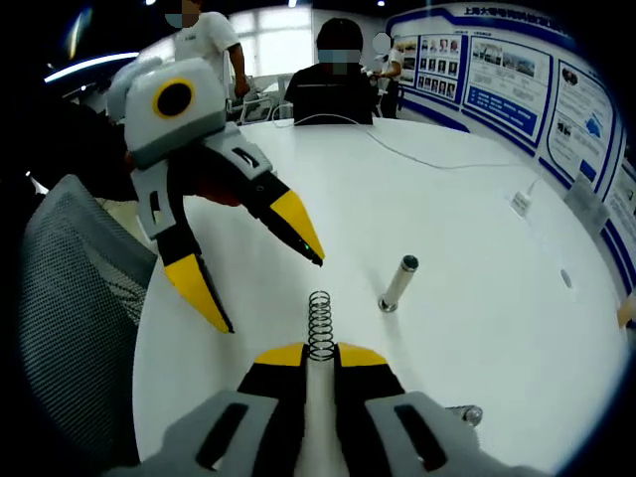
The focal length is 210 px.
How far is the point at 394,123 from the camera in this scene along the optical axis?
1.836 ft

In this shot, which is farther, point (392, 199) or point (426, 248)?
point (392, 199)

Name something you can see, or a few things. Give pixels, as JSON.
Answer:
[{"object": "spring", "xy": [320, 320]}]

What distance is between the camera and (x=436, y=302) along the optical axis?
16.2cm

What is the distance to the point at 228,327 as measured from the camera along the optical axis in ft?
0.314

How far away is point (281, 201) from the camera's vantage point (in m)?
0.123

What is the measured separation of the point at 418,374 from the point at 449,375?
28 millimetres

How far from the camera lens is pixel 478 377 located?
110 millimetres

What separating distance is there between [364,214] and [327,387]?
0.611 feet

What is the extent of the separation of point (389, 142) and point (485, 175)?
24.5 cm

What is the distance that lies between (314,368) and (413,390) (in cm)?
7.5

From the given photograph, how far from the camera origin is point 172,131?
8.8cm

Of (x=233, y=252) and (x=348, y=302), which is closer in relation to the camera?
(x=348, y=302)

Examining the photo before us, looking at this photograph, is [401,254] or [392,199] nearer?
[401,254]

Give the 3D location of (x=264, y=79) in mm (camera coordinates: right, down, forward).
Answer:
(-1155, -3368, 3164)

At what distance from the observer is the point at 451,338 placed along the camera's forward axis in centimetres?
13.8

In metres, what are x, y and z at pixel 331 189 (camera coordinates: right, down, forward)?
(0.013, -0.076, 0.277)

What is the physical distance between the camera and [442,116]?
7.233 feet
